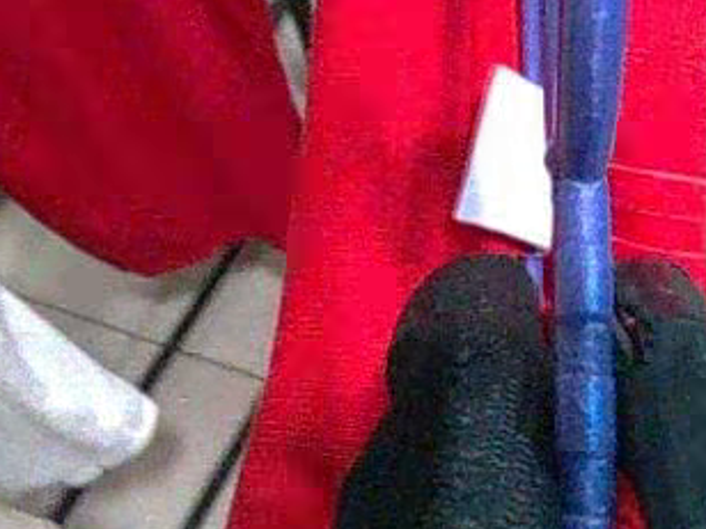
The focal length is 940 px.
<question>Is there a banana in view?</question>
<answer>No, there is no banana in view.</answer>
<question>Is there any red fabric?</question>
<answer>Yes, there is.</answer>
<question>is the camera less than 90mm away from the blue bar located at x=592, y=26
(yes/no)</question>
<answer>Yes</answer>
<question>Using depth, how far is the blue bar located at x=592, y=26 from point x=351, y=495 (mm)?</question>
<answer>40mm</answer>
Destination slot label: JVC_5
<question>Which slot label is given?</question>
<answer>The given slot label is JVC_5.</answer>
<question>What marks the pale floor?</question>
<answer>The pale floor is crossed by dark lines.</answer>
